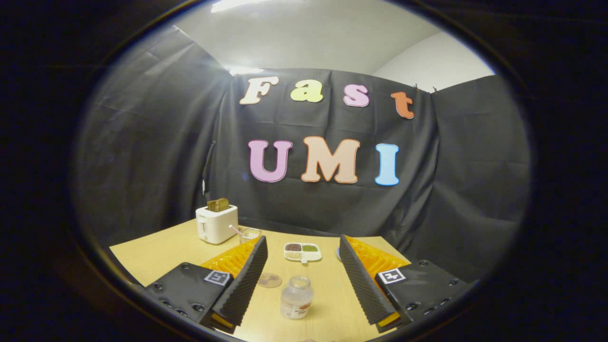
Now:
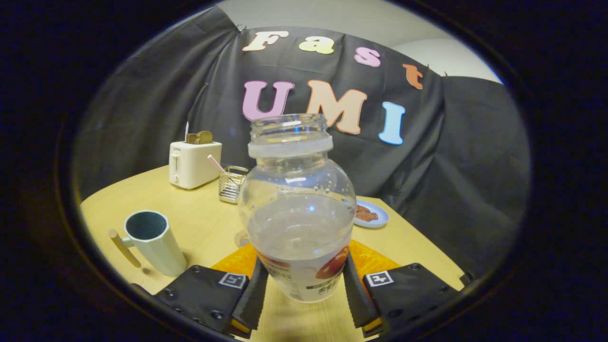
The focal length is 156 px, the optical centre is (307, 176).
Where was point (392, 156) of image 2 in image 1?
[390, 196]
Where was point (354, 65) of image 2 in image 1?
[344, 109]
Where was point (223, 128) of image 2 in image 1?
[235, 187]
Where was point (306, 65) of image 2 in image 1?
[299, 119]
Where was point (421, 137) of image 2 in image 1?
[417, 171]
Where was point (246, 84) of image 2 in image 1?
[249, 144]
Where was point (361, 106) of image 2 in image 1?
[356, 155]
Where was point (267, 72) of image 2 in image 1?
[266, 130]
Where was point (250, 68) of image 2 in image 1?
[250, 125]
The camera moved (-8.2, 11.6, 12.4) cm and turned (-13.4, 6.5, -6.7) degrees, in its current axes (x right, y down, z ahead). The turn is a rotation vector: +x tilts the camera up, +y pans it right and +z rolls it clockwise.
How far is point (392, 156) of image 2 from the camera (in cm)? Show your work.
Match in image 1: (390, 196)
Lens distortion: too large to triangulate
Depth by eye: about 75.9 cm
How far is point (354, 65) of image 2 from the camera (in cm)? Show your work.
Match in image 1: (344, 109)
Lens distortion: too large to triangulate
Depth by eye: about 69.5 cm
